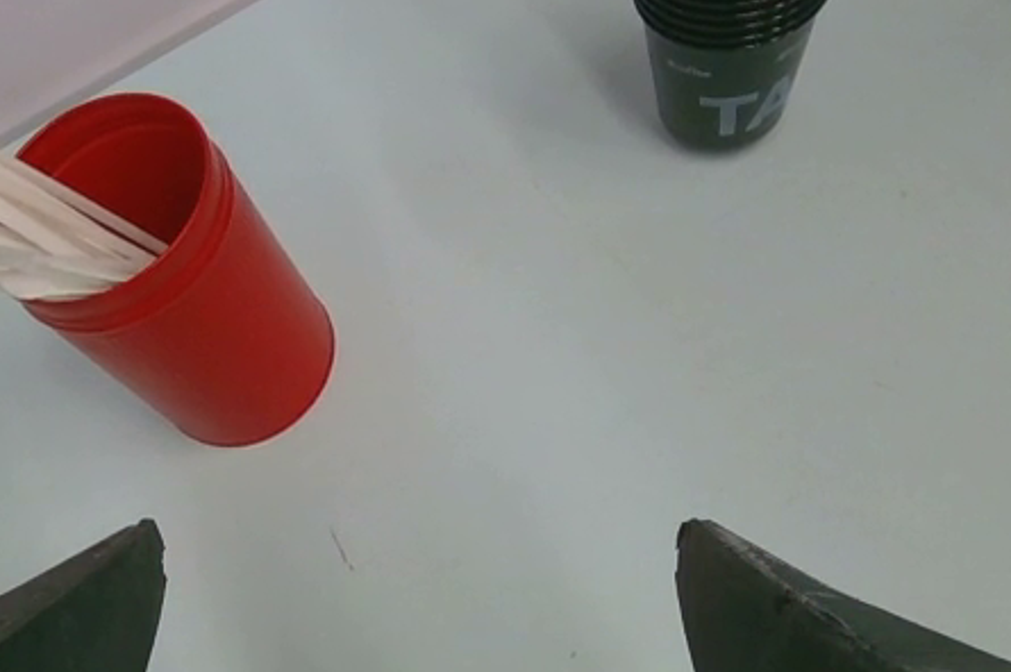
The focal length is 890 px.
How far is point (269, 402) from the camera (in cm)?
45.3
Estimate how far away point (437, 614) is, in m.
0.423
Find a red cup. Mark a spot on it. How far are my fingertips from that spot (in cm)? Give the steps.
Where the fingertips would meet: at (414, 544), depth: about 14.9 cm
Red cup: at (219, 334), depth: about 39.0 cm
Ahead = object depth - fingertip depth = 39.0 - 14.9 = 24.1 cm
Right of the fingertips: about -8.9 cm
Down from the fingertips: about -6.3 cm
Straight-line distance = sqrt(ahead^2 + right^2 + down^2) = sqrt(24.1^2 + (-8.9)^2 + (-6.3)^2) = 26.5 cm
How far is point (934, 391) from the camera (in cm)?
40.5
